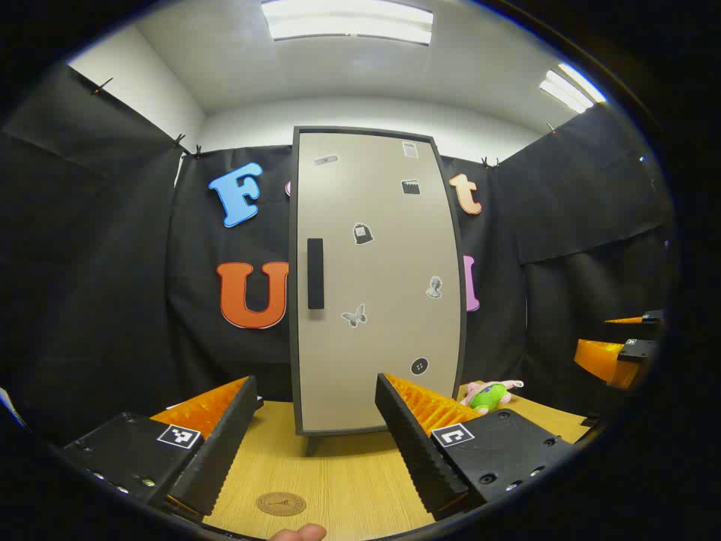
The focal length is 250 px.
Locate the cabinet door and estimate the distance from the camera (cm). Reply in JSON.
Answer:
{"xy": [384, 248], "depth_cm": 51.3}

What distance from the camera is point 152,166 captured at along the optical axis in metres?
0.680

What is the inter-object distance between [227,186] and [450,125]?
5.884 ft

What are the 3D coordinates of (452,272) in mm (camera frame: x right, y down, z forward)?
(217, 5, 536)

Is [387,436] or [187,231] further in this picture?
[187,231]

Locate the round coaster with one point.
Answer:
(281,503)

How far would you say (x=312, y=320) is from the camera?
458 mm

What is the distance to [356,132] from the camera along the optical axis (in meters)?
0.573

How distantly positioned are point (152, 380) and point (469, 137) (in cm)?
261.9

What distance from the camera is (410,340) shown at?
1.613 ft

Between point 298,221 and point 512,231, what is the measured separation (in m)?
1.126

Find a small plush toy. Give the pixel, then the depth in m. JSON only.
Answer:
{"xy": [491, 394], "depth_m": 0.564}

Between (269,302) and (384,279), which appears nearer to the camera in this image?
(384,279)

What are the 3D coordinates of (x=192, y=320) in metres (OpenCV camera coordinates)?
(-0.674, 0.236, 0.785)

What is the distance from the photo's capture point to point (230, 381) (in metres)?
0.779

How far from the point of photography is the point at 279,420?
628 millimetres

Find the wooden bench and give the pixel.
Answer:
(331, 481)

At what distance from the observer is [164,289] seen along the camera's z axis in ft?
2.531

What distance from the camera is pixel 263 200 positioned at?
38.81 inches

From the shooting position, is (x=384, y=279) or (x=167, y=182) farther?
(x=167, y=182)

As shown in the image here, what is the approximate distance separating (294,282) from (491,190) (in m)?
1.308

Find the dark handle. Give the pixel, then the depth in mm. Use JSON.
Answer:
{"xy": [315, 274], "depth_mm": 464}
